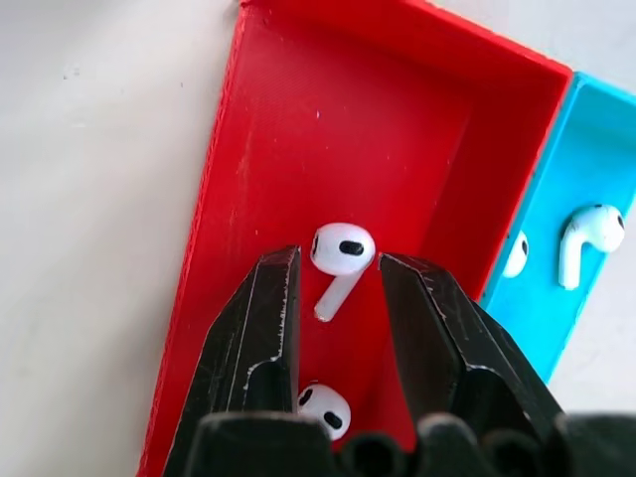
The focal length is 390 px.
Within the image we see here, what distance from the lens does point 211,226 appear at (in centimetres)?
10.9

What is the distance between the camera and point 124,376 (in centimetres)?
11.6

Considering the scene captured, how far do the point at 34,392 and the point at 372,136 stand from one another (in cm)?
12.2

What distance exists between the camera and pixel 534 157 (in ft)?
0.30

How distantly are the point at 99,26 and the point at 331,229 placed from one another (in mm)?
76

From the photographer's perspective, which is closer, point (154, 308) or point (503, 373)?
point (503, 373)

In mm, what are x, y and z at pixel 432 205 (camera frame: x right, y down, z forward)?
(37, -10, 121)

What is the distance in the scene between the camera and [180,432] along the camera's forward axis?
54 mm

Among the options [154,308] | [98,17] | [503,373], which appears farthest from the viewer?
[154,308]

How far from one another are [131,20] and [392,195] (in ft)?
0.27

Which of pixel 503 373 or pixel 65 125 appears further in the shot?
pixel 65 125

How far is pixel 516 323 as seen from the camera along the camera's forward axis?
14.1cm

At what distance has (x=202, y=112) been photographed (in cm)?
10.1

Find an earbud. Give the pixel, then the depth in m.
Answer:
[340, 260], 0.110 m

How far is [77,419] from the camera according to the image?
4.61 inches

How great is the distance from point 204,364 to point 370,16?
7.9 centimetres

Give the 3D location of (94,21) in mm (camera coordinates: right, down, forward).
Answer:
(-51, -51, 91)

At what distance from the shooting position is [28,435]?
11.5 centimetres
